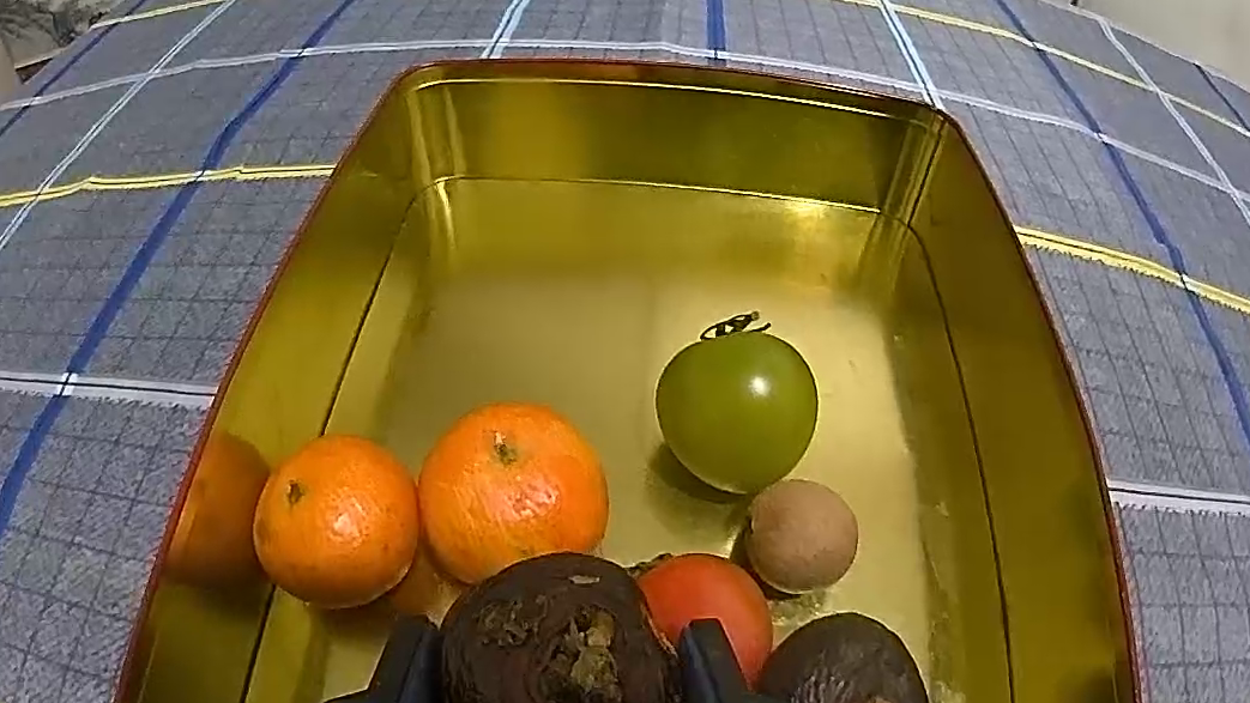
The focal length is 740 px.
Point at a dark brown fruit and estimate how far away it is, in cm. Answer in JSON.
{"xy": [847, 673], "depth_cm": 12.1}
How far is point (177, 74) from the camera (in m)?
0.329
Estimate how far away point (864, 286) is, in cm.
21.2
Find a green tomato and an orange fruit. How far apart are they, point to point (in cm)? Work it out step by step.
Green tomato: pixel (734, 398), depth ≈ 15.2 cm
Orange fruit: pixel (514, 484), depth ≈ 14.3 cm
Difference across the image ≈ 4.9 cm
Depth difference = 15.2 - 14.3 = 0.9 cm
Straight-line distance = √(difference across the image² + depth difference²) = √(4.9² + 0.9²) = 5.0 cm
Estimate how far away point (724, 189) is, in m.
0.235
